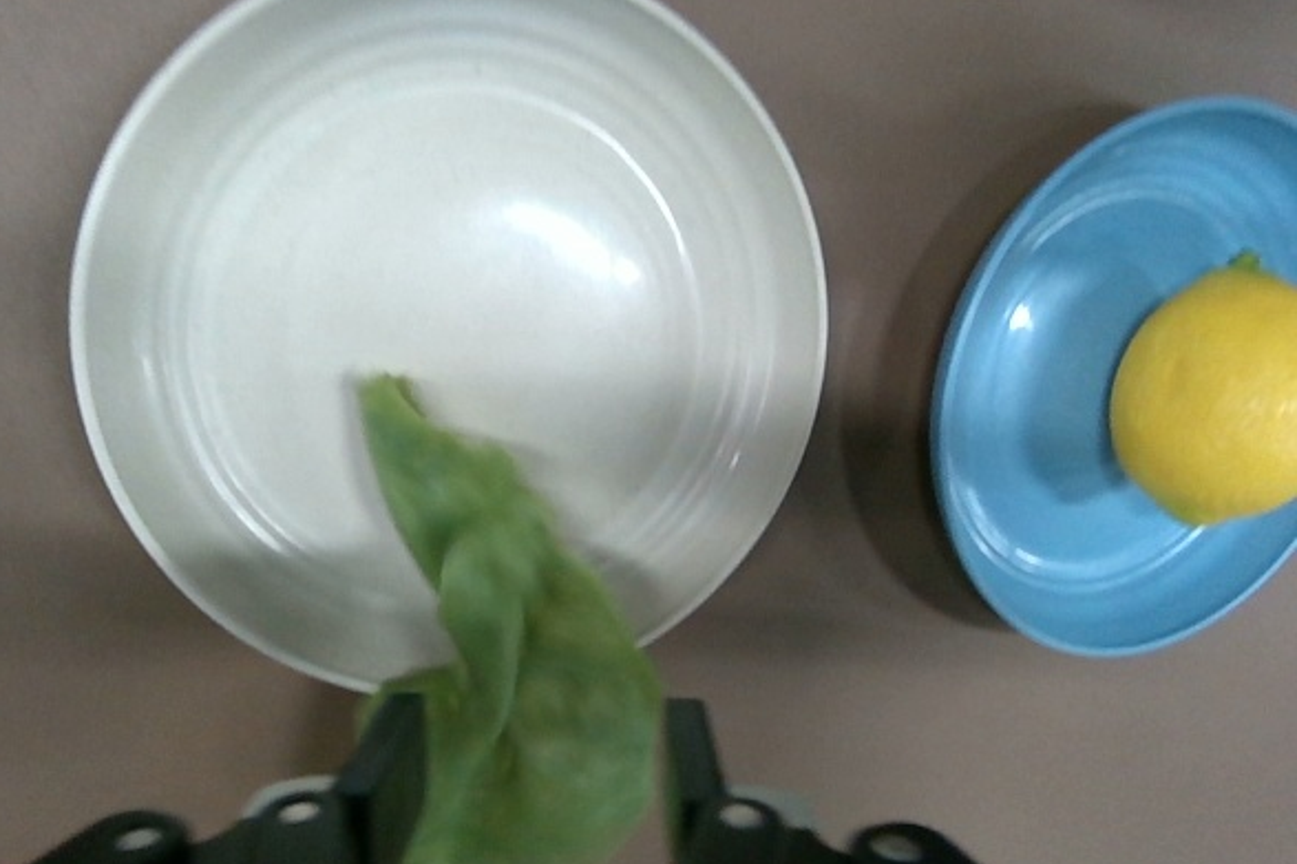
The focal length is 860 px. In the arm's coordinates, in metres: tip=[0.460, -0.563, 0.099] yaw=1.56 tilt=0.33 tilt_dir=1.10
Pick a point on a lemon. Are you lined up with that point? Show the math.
Lemon: pixel (1205, 378)
Where the gripper would land: (541, 765)
Error right in the image ≈ 0.237 m
Error up in the image ≈ 0.052 m
Image right, in the arm's axes = (cos(yaw), sin(yaw)) = (cos(1.56), sin(1.56)) = (0.011, 1.000)
Image up, in the arm's axes = (-sin(yaw), cos(yaw)) = (-1.000, 0.011)
Move = error right × image right + error up × image up = 0.237 × (0.011, 1.000) + 0.052 × (-1.000, 0.011) = (-0.049, 0.238) m
New position = tip + move = (0.460, -0.563) + (-0.049, 0.238) = (0.411, -0.325) m
Length of the move = √((-0.049)² + 0.238²) = 0.243 m
Lined up (within 0.02 m)? 0.243 ≥ 0.02, so no
